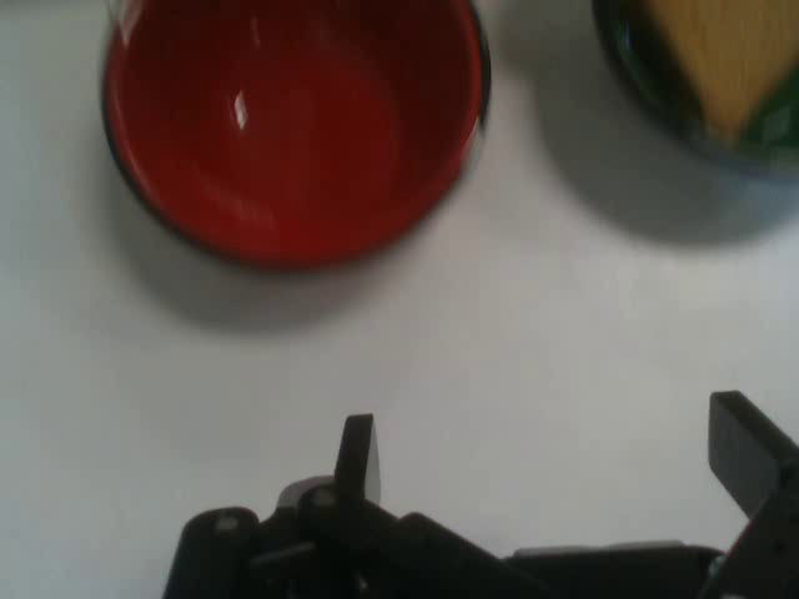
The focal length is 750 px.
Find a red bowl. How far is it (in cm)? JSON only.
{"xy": [294, 124], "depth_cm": 34.3}
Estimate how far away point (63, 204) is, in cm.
34.1
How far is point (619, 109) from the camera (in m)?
0.358
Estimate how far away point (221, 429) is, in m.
0.322
